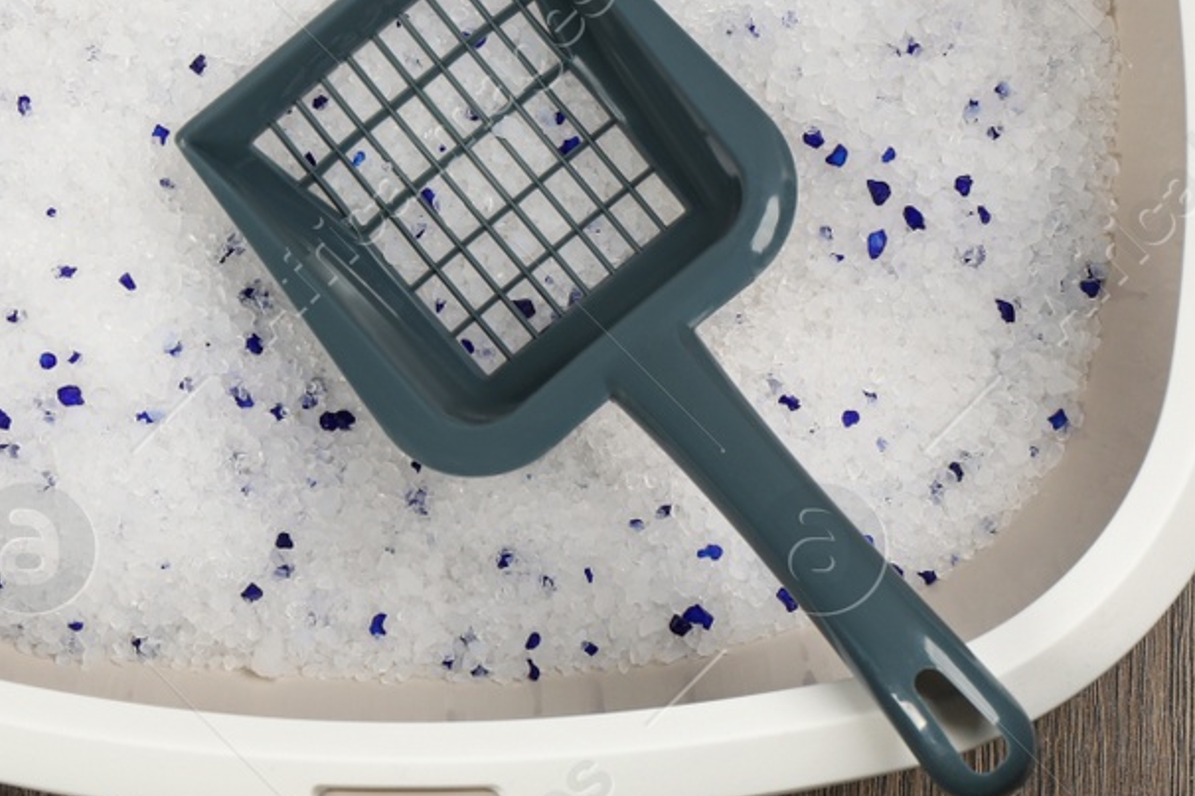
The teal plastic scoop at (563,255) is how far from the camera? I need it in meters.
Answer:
0.670
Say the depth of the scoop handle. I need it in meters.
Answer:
0.592
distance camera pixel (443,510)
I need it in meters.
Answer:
0.667
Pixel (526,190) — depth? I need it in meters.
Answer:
0.669
